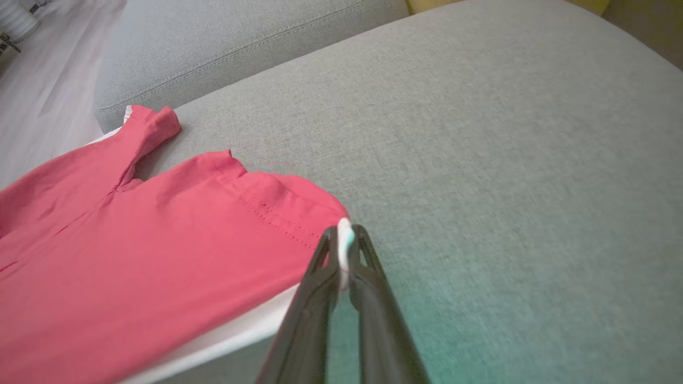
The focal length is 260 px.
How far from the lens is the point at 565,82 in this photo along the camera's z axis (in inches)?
7.30

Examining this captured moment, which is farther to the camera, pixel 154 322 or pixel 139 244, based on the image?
pixel 139 244

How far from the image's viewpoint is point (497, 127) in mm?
176

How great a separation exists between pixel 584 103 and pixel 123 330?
0.32 meters

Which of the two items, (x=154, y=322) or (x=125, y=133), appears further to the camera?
(x=125, y=133)

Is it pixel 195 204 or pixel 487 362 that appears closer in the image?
pixel 487 362

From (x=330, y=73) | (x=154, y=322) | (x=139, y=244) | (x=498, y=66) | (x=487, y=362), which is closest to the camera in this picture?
(x=487, y=362)

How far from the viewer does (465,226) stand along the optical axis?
0.15 m

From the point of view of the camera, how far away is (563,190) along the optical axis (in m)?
0.15

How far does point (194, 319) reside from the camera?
0.14 m

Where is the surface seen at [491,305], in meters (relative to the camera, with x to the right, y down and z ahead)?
(0.075, 0.046, 0.131)

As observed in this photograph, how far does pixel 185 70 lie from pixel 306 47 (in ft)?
0.59

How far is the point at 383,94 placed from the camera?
0.21 m

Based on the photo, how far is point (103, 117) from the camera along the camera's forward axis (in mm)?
411

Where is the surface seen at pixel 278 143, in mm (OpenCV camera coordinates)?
(-51, -56, 209)

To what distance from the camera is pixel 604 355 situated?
0.11 m

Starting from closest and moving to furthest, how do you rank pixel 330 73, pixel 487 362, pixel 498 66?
pixel 487 362 → pixel 498 66 → pixel 330 73

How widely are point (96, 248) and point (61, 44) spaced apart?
250.6cm

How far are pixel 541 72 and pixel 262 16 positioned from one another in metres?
0.37

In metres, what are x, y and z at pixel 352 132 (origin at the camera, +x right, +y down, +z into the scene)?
(0.008, -0.061, 0.198)

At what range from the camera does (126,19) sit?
1.548ft

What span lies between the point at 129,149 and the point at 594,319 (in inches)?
13.94

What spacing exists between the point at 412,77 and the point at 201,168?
7.18 inches
